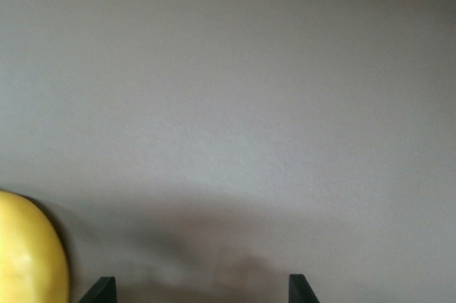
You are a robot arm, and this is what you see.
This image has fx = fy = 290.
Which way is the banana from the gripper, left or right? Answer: left
